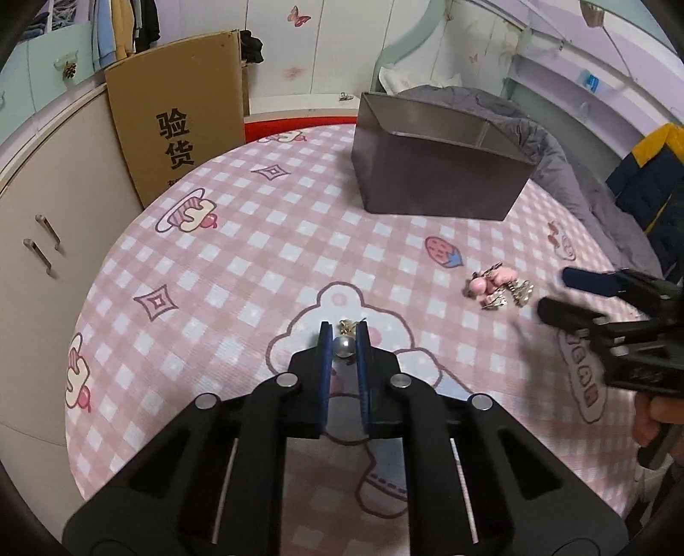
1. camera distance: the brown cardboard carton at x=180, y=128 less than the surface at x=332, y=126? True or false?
false
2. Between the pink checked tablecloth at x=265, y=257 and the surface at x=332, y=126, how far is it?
0.209 m
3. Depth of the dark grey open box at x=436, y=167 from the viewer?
0.167 m
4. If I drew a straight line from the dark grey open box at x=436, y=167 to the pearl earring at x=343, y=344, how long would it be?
0.131 m
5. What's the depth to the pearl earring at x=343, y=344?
0.129 m
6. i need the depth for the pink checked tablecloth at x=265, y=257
0.160 m
